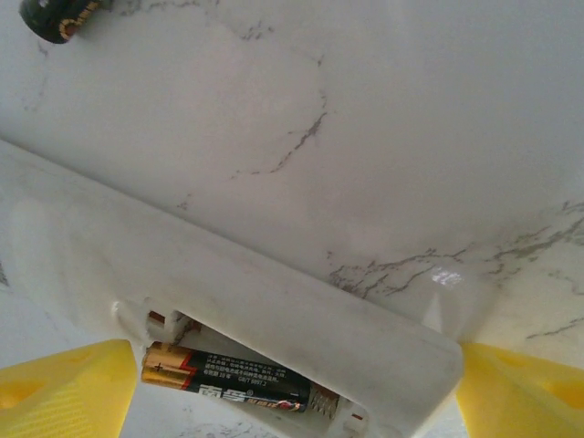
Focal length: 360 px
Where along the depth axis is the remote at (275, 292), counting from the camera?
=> 3.3 inches
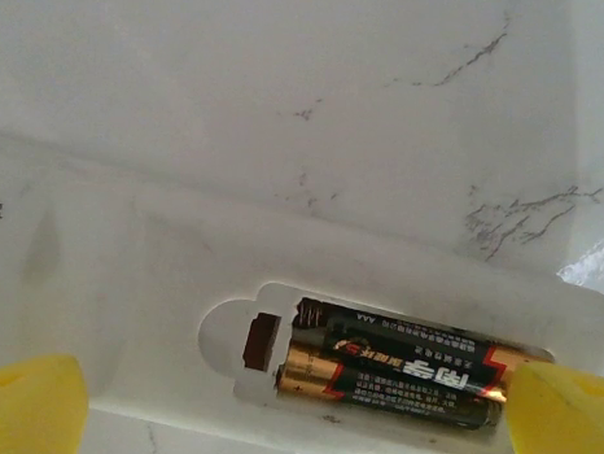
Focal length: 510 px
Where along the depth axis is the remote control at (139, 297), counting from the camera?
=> 3.7 inches
